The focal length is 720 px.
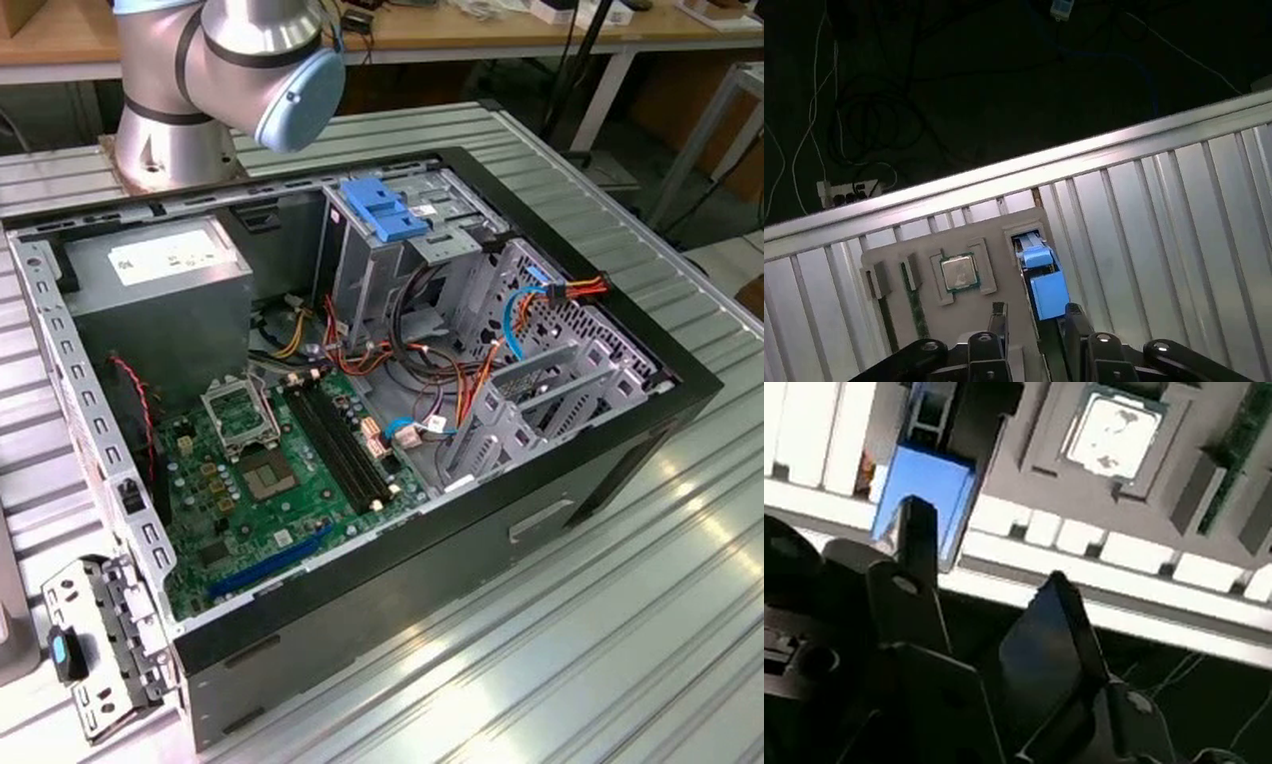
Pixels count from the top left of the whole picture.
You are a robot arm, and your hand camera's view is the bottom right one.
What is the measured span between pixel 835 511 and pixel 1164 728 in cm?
25.6

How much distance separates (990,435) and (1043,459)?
15.0 cm

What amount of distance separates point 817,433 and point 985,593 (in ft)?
0.380

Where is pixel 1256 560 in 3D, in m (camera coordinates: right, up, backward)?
(0.117, 0.005, -0.372)

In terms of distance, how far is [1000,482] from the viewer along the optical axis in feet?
1.117

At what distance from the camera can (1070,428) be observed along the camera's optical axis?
32.1cm

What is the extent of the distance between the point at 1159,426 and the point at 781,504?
7.05 inches

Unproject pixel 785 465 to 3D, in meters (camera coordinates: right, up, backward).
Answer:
(-0.112, 0.051, -0.337)

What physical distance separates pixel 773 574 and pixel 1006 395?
92mm

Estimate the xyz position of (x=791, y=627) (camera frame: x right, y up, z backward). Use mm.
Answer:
(-33, -8, -101)

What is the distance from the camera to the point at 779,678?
4.03 inches

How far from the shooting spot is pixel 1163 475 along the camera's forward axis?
0.337m

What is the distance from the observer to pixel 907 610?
0.109 meters

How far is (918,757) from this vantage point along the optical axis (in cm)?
7.7

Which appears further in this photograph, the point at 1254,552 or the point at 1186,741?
the point at 1186,741

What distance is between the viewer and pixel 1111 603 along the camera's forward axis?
383 millimetres

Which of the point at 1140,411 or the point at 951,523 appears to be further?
the point at 1140,411

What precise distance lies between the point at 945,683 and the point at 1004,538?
27.3 cm

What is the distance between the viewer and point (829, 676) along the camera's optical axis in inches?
4.18

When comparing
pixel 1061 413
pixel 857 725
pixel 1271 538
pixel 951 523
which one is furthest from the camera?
pixel 1271 538

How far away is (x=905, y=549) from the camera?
0.131 metres

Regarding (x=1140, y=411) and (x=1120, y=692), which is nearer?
(x=1120, y=692)

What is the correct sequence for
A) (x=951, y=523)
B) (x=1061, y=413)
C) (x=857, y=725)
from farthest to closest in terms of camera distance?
(x=1061, y=413) → (x=951, y=523) → (x=857, y=725)
